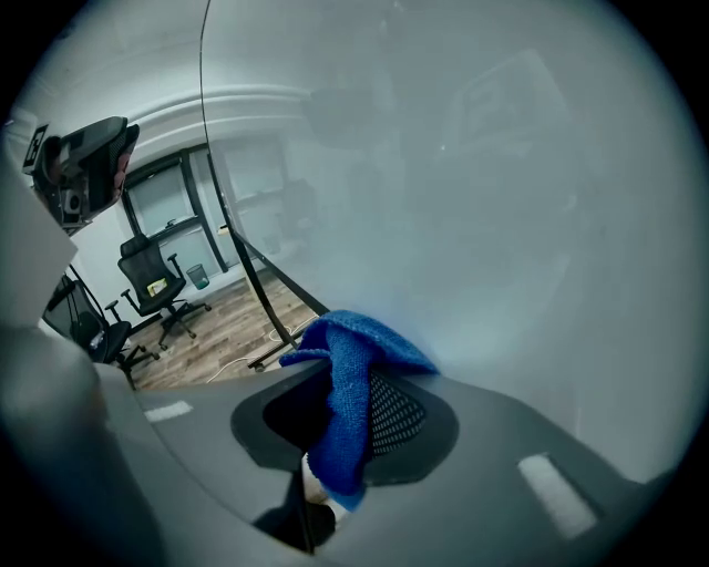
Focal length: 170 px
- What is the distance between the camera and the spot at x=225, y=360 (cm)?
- About 90 cm.
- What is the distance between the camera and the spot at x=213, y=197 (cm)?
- About 154 cm.
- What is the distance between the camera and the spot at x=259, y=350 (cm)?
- About 95 cm.
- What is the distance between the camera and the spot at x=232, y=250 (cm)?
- About 191 cm.
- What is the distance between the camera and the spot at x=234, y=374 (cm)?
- About 82 cm.
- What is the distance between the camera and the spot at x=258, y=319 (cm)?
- About 119 cm.
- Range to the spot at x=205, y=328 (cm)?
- It's 117 cm away.
